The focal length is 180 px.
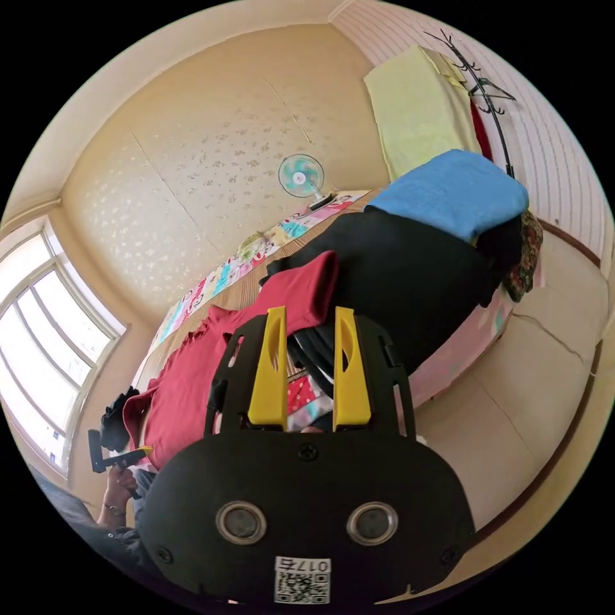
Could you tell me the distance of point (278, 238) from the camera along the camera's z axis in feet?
3.931

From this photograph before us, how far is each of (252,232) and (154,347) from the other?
4.310ft

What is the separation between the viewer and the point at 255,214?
146.7 centimetres

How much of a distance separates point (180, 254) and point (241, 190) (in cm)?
83.9

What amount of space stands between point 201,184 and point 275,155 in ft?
2.290

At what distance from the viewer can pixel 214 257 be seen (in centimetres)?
155.9

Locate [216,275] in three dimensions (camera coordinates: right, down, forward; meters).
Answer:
(-0.814, -0.354, 1.456)

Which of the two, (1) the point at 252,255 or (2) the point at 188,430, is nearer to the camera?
(2) the point at 188,430

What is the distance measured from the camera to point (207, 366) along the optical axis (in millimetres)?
499

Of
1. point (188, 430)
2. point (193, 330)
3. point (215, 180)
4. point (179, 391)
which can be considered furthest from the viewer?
point (215, 180)

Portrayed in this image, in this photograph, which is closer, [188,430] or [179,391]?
[188,430]

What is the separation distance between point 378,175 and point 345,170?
0.394 m

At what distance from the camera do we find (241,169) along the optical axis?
1.213 m

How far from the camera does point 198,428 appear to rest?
33.6 cm

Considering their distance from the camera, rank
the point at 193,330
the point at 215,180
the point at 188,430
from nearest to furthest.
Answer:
the point at 188,430 < the point at 193,330 < the point at 215,180

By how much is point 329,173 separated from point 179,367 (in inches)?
74.46

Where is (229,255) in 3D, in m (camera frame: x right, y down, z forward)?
(-0.758, -0.576, 1.592)

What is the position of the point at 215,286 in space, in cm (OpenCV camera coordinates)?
(-66.2, -20.3, 118.3)

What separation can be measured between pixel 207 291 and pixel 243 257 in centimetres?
37.8

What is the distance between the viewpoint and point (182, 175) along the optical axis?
1.074 m

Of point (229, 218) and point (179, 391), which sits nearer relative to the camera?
point (179, 391)

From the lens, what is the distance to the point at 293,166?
1101 millimetres

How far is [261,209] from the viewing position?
57.47 inches
